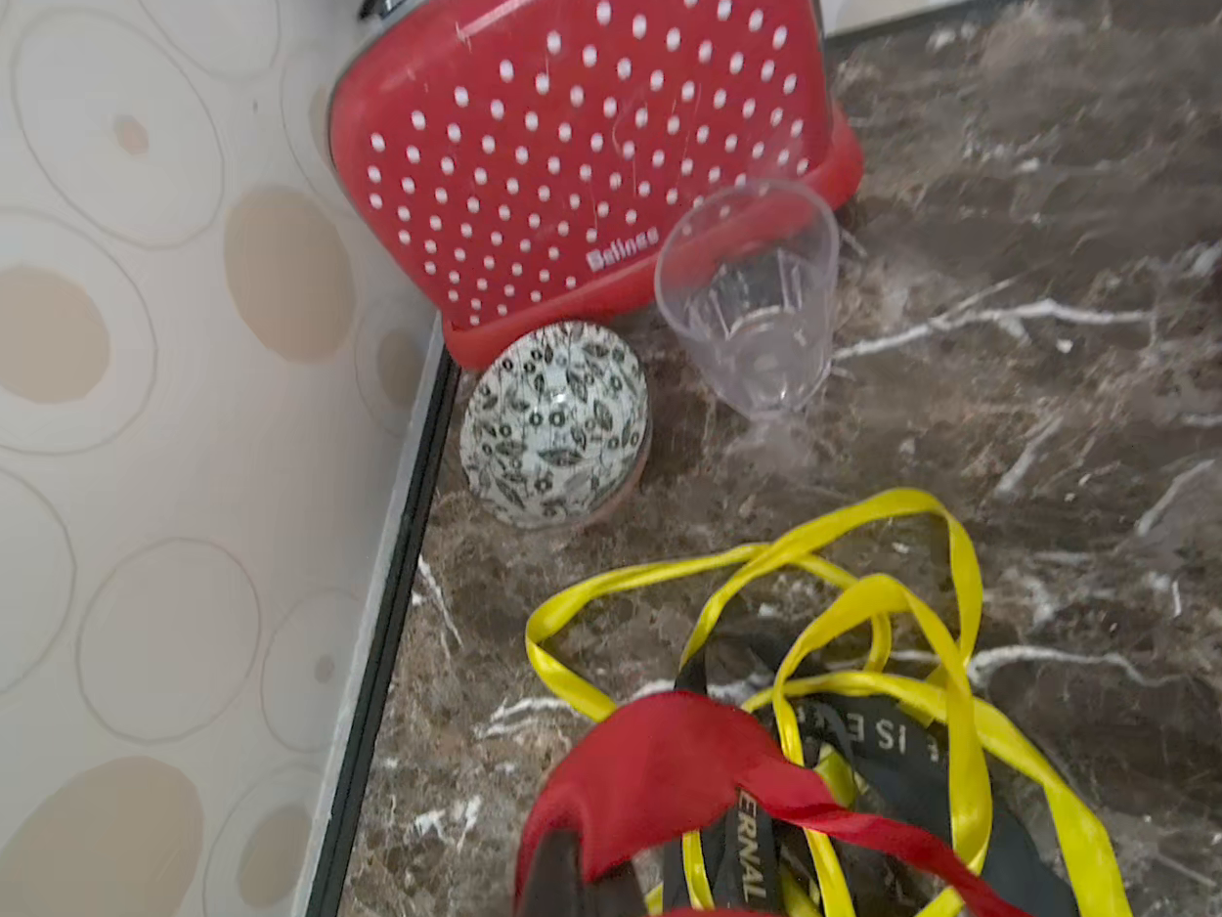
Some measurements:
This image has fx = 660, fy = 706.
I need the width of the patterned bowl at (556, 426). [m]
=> 0.111
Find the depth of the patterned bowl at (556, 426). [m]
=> 0.409
